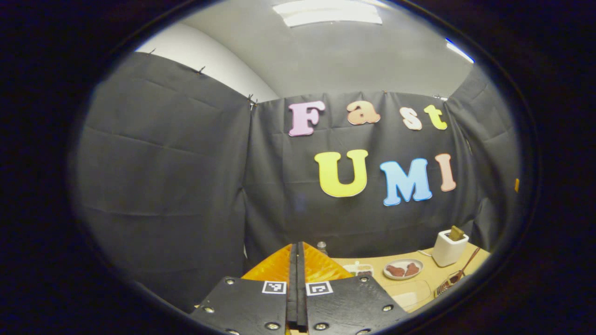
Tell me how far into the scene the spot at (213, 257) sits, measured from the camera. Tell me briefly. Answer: The distance between the lens and the spot at (213, 257) is 64 cm.
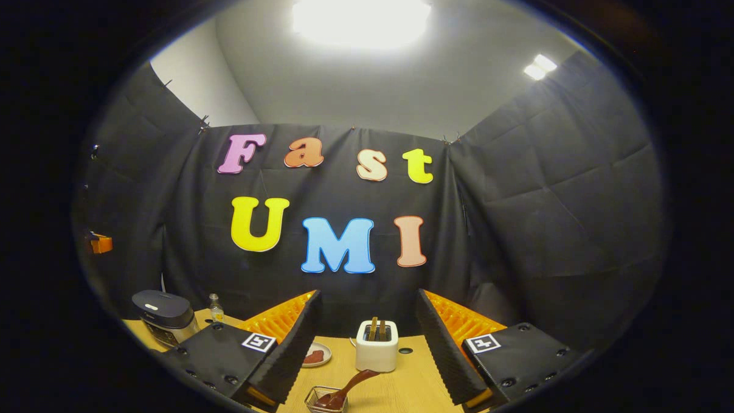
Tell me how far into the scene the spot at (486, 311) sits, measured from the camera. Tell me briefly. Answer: The distance between the lens and the spot at (486, 311) is 69 cm.
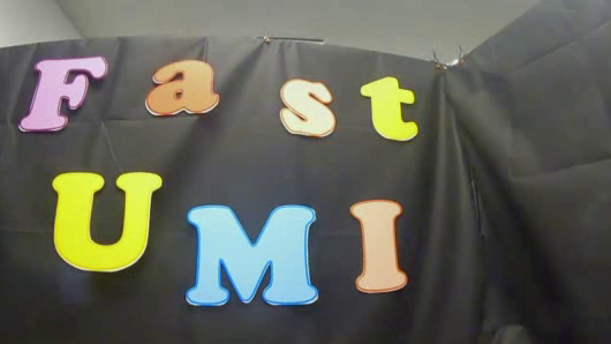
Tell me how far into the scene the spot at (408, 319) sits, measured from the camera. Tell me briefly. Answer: The distance between the lens and the spot at (408, 319) is 103 cm.
